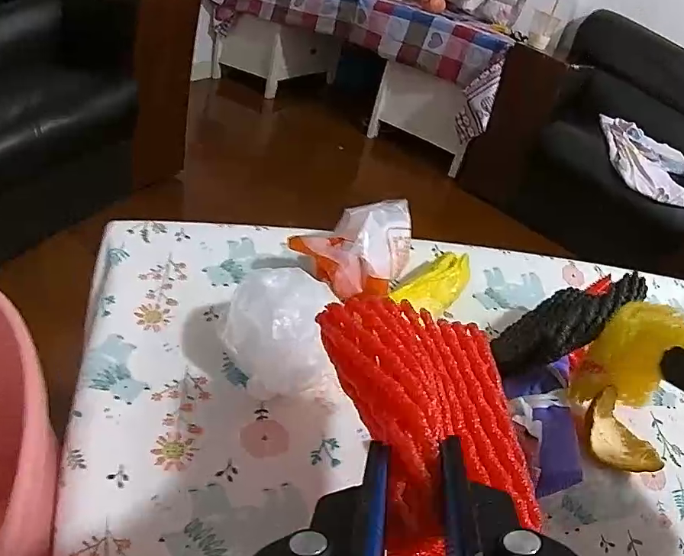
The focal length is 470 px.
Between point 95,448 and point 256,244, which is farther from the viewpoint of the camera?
point 256,244

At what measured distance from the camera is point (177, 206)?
1192 millimetres

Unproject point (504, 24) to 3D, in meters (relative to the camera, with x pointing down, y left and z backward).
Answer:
(-1.042, -0.601, -1.616)

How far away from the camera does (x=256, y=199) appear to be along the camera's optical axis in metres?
1.274

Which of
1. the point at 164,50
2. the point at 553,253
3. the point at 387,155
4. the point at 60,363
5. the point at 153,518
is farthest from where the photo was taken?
the point at 387,155

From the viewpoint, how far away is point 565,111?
1.322 meters

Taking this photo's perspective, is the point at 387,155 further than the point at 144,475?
Yes

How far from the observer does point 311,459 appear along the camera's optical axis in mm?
209

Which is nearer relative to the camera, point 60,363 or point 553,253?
point 60,363

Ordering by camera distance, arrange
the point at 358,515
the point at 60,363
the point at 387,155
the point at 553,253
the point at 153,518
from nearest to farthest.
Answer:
the point at 358,515 → the point at 153,518 → the point at 60,363 → the point at 553,253 → the point at 387,155

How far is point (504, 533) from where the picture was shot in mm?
73

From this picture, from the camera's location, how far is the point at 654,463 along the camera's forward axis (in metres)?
0.214

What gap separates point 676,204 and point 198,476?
134.8 cm

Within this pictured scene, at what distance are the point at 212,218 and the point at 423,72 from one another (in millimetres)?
858

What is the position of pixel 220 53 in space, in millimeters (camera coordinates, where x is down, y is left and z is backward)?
(-1034, 587, -1952)

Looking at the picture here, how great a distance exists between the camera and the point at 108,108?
0.925 meters

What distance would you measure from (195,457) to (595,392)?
21.2cm

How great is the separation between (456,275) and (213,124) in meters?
1.538

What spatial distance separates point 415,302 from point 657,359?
0.134 m

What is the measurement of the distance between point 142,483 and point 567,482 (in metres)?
0.199

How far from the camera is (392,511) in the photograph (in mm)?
108

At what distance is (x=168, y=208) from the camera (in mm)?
1176

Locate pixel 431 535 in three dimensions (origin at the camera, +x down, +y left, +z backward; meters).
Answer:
(0.063, -0.021, -0.101)
